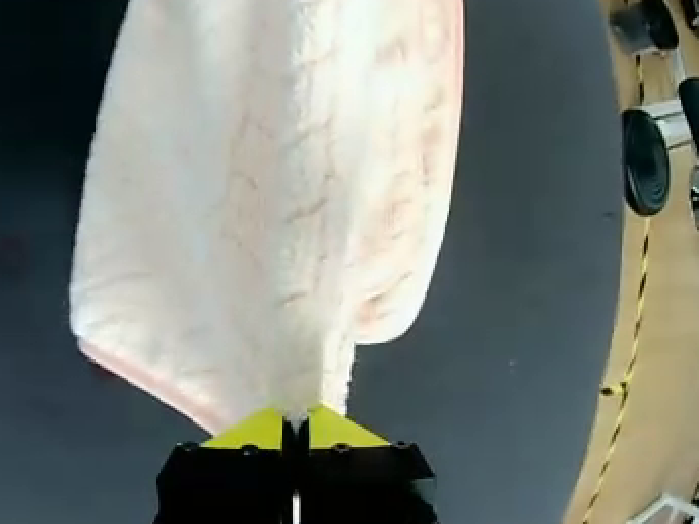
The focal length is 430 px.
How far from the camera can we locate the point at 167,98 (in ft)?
0.569

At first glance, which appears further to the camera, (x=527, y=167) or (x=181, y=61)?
(x=527, y=167)

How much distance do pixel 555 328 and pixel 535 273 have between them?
53 mm

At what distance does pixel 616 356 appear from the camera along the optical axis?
1.358 m

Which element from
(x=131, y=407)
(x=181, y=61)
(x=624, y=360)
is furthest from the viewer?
(x=624, y=360)

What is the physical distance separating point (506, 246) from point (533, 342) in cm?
7.9

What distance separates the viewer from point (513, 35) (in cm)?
28.9

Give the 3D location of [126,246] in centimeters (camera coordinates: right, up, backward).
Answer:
(-10.5, 0.7, -18.3)

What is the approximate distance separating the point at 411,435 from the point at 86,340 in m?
0.209

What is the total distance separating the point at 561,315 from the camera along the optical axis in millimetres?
315

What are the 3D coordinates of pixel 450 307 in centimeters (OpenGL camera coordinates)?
(6.6, -3.0, -27.3)

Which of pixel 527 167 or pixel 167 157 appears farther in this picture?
pixel 527 167

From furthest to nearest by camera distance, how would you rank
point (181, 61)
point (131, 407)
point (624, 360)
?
1. point (624, 360)
2. point (131, 407)
3. point (181, 61)

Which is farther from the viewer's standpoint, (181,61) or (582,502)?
(582,502)

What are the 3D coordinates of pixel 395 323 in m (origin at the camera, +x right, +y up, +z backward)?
(0.028, -0.037, -0.253)

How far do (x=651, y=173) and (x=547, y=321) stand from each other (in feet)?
3.042

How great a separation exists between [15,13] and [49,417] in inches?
9.63

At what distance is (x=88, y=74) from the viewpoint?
18.8 cm

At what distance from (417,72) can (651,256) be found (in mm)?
1664

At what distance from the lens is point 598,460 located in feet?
4.548

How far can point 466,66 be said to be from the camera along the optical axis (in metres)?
0.272

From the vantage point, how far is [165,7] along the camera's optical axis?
0.563 ft

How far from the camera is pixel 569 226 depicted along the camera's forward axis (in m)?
0.314
